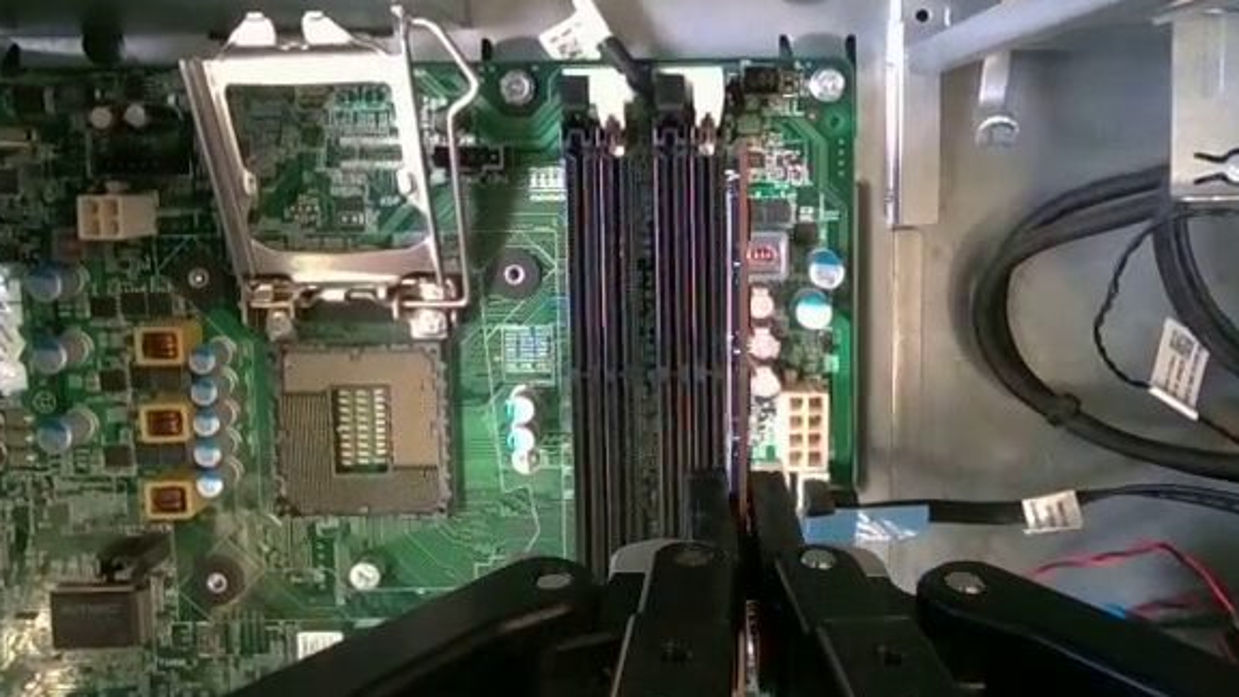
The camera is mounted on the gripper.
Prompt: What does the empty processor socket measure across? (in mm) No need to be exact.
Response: 39 mm

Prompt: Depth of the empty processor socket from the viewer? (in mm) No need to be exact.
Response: 203 mm

